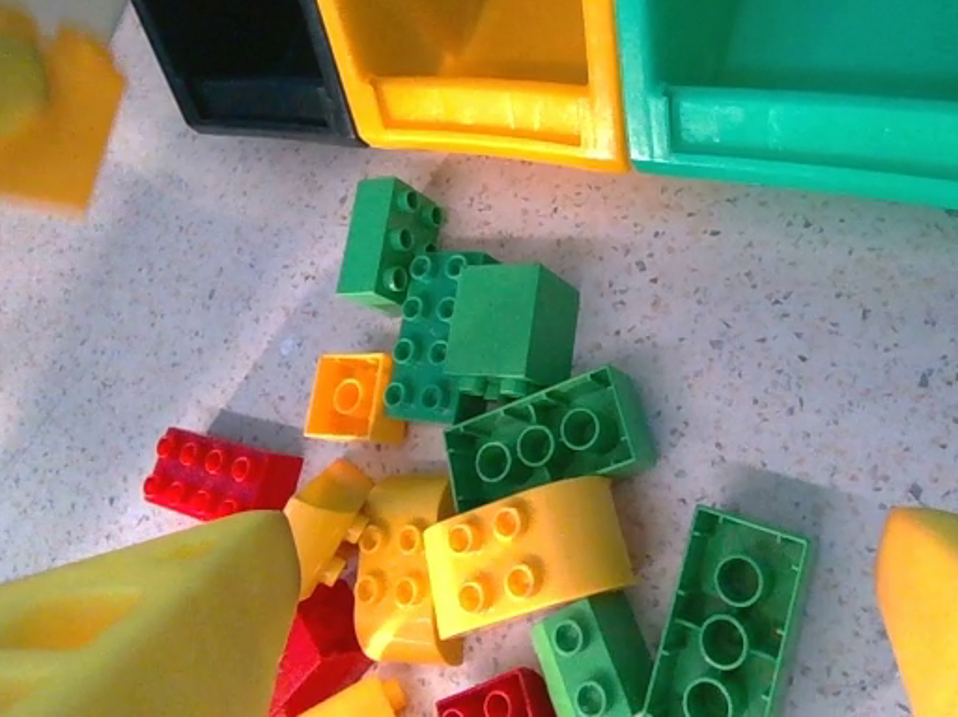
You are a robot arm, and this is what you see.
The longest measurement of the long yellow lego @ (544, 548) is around 5.9cm.
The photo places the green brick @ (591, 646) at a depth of 19.8cm.
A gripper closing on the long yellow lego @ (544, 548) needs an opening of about 3.1cm.
